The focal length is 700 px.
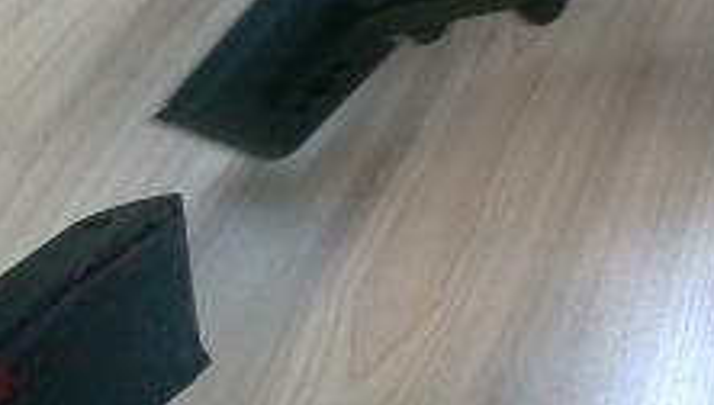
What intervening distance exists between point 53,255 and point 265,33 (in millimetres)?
51

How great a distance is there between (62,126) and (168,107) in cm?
12.0

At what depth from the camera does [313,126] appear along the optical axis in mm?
129

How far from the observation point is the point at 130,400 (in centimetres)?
7.8

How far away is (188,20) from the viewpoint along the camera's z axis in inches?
9.87

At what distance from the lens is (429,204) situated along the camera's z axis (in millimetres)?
210

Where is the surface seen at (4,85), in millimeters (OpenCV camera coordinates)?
(-110, -37, 238)

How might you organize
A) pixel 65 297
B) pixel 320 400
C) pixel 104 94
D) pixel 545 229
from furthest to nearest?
pixel 104 94 > pixel 545 229 > pixel 320 400 > pixel 65 297

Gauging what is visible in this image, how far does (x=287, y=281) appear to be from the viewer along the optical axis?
199 mm

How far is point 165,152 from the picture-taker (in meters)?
0.222

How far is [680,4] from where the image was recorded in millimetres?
252

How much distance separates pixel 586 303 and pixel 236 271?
99 mm

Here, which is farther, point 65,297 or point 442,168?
point 442,168

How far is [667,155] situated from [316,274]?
119 mm

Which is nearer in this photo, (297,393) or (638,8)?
(297,393)

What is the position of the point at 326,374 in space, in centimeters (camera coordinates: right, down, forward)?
(-0.7, 4.5, 18.4)

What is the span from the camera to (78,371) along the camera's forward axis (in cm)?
7.0

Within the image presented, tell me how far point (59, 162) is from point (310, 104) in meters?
0.127

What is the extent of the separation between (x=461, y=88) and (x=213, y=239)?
0.094m

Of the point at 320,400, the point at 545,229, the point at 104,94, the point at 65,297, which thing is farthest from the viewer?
the point at 104,94

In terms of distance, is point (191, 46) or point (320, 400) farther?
point (191, 46)

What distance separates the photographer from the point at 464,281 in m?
0.196

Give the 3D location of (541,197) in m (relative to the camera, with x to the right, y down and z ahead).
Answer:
(0.057, -0.001, 0.210)
